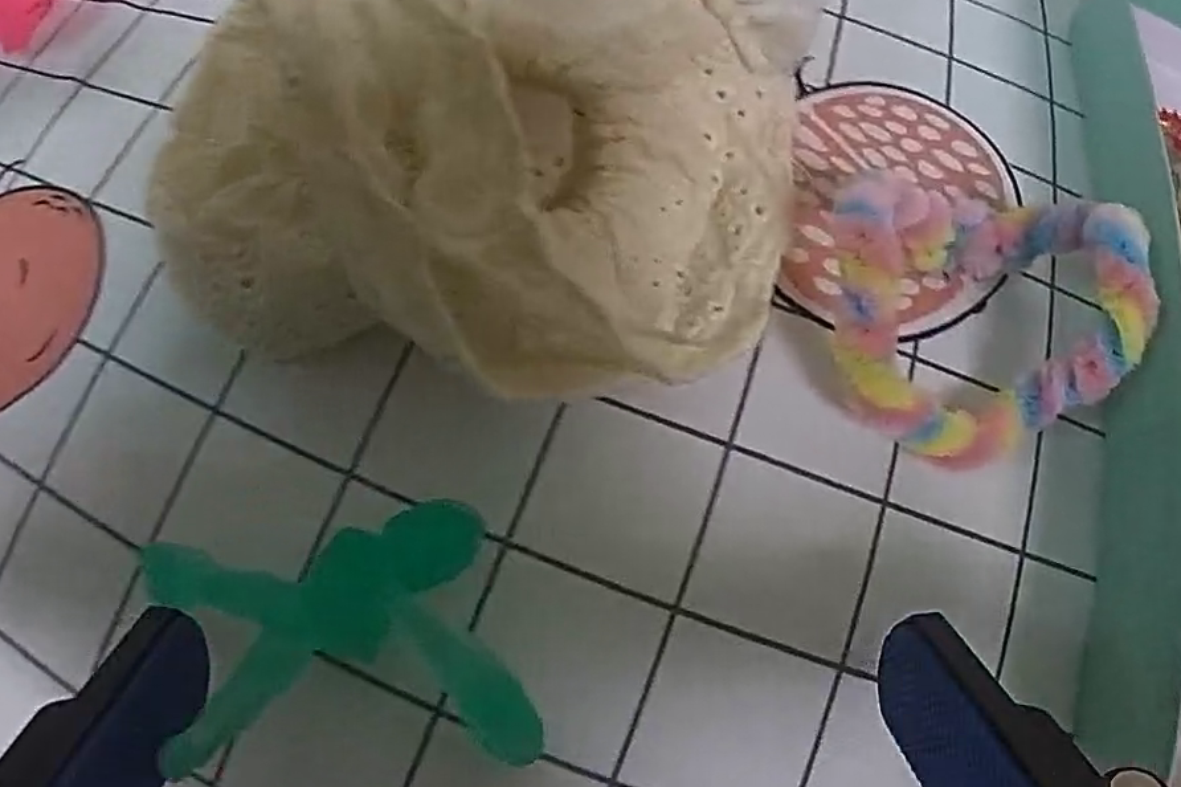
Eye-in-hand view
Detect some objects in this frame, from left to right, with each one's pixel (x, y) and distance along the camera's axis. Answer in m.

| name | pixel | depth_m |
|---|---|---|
| green rubber figure | [362, 587] | 0.116 |
| pastel fuzzy ring | [886, 227] | 0.117 |

